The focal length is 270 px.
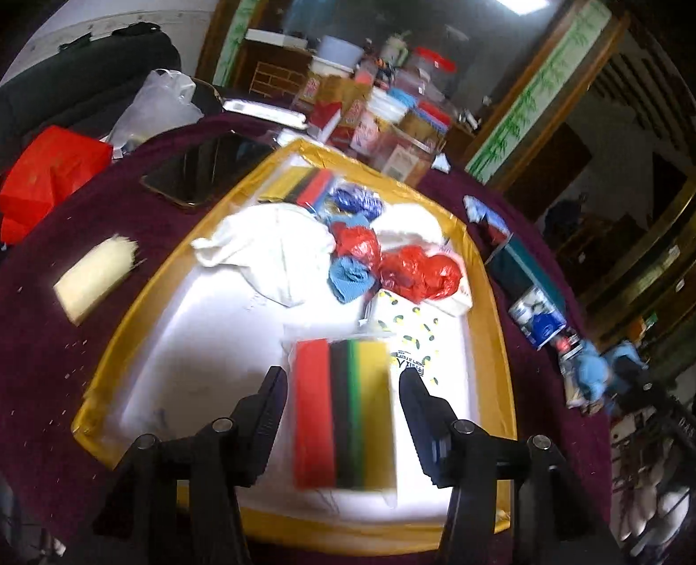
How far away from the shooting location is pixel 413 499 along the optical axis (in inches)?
4.91

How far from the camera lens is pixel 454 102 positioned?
1.064 meters

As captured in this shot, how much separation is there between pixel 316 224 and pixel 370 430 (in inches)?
5.73

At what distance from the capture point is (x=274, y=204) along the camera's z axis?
0.613 feet

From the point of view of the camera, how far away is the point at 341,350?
0.131 metres

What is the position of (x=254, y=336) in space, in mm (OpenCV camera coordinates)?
(-56, 32, 154)

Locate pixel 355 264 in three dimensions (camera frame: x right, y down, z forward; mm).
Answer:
(5, -13, 201)

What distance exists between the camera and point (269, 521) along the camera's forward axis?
83mm

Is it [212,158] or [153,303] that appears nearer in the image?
[153,303]

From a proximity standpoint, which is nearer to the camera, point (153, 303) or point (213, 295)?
point (153, 303)

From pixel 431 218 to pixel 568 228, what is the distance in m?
3.289

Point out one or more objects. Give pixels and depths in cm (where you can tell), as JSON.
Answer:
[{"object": "dark phone", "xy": [204, 170], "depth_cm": 22.6}, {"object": "cream sponge", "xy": [96, 277]}, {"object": "gold-rimmed white tray", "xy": [489, 324], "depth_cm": 21.6}, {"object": "red bag", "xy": [49, 173]}, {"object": "blue-white bag", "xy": [355, 202], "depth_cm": 25.2}, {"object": "white cloth", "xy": [276, 248], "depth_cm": 17.6}]

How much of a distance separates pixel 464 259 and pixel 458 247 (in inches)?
0.94

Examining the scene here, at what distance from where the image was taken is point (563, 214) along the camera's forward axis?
2.384 m

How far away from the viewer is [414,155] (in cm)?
33.6

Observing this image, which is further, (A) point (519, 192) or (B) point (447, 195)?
(A) point (519, 192)

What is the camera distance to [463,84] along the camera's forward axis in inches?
38.95

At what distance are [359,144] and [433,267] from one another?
30.6 cm
